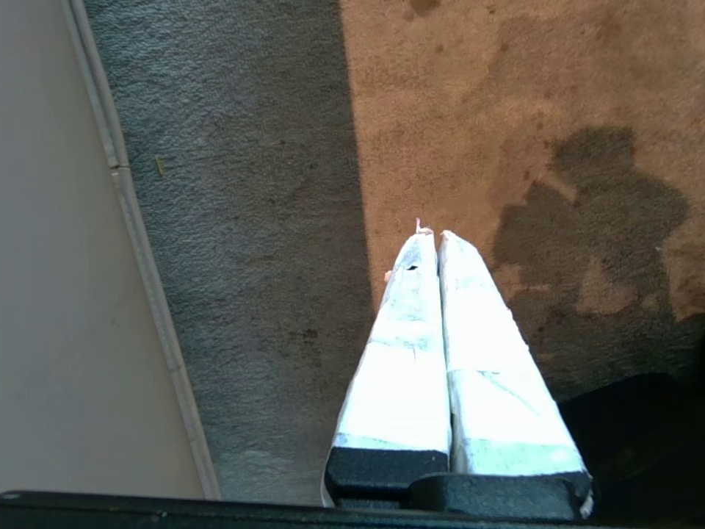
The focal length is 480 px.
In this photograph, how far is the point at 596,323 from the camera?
0.456 metres

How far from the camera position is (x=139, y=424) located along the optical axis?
0.284 meters

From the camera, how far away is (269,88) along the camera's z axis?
0.415 metres

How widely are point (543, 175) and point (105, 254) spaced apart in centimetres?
34.4

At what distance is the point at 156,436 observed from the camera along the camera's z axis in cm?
30.1

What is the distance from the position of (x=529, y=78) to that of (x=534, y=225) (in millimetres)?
128

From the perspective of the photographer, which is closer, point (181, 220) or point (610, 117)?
point (610, 117)

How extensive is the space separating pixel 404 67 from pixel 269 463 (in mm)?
455

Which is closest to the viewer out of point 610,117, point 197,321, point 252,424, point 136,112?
point 610,117

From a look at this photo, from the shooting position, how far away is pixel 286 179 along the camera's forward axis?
0.441 metres

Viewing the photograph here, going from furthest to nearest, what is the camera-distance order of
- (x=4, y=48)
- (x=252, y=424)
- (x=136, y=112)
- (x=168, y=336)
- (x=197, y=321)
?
(x=252, y=424) > (x=197, y=321) > (x=136, y=112) > (x=168, y=336) > (x=4, y=48)

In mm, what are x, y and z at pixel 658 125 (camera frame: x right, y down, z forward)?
(261, -119, 385)

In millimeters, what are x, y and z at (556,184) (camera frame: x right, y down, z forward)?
(183, -72, 414)

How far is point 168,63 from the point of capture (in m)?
0.416

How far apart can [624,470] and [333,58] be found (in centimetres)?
38.2

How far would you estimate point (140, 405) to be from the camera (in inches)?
11.37

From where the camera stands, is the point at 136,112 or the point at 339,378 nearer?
the point at 136,112

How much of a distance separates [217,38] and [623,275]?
1.383 ft

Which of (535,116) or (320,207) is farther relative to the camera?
(320,207)

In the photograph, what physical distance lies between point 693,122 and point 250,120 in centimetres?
38.1

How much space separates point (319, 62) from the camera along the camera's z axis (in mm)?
402

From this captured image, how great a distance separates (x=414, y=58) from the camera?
1.288 feet

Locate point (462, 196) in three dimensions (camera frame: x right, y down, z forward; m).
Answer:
(0.100, -0.062, 0.428)
